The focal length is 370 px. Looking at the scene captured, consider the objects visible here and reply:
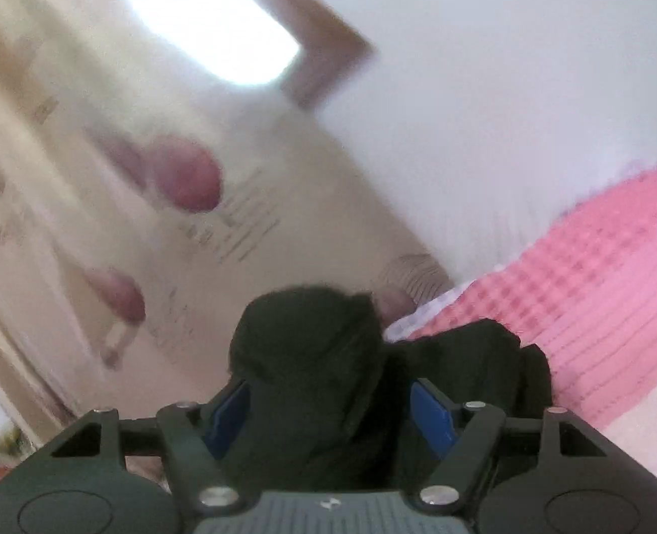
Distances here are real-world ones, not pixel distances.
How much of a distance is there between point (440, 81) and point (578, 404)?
387 millimetres

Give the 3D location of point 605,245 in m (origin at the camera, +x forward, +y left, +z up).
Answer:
(0.311, -0.282, 0.029)

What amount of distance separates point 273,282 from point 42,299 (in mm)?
630

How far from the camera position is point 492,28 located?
371 millimetres

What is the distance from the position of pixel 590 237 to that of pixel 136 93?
596 mm

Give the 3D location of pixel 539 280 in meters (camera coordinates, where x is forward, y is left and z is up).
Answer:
(0.366, -0.228, -0.010)

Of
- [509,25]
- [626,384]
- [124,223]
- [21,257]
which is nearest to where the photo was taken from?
[626,384]

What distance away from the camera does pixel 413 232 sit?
0.495 metres

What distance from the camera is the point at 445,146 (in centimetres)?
44.8

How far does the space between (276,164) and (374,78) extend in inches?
6.55

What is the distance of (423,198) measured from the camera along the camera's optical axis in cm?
47.7

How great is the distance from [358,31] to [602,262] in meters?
0.384

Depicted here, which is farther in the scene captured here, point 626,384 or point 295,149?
point 295,149

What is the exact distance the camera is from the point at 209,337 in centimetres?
61.9

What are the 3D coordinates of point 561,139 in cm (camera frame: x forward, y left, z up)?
(40.2, -29.6, 17.2)

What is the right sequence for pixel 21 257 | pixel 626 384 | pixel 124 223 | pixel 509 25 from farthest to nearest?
pixel 21 257, pixel 124 223, pixel 509 25, pixel 626 384

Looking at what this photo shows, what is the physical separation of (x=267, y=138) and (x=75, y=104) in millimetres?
331

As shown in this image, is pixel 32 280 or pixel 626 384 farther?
pixel 32 280

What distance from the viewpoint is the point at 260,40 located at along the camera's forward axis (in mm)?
431

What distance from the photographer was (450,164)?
0.455 metres

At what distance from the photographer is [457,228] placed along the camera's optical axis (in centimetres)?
48.4

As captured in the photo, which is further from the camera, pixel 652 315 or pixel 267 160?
pixel 267 160

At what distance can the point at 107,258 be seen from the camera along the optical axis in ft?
1.813
